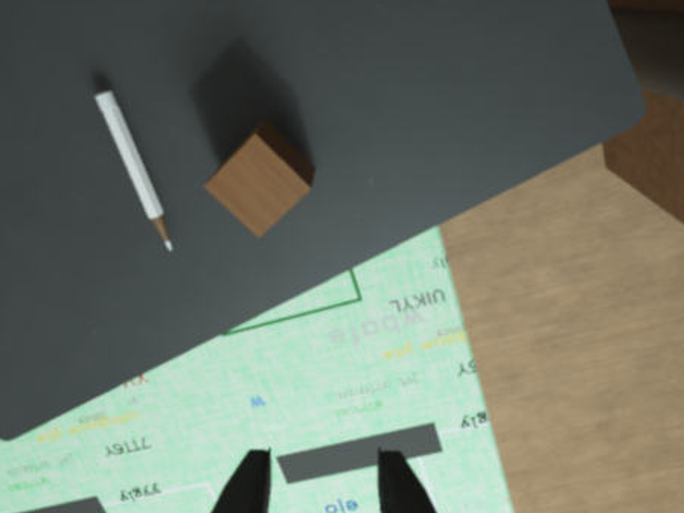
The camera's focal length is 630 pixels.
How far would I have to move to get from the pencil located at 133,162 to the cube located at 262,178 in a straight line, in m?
Around 0.088 m
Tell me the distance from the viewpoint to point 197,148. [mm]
Around 380 mm
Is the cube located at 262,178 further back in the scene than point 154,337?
No
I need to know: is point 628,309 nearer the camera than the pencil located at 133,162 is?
No
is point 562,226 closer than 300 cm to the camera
Yes
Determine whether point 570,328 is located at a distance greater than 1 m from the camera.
Yes
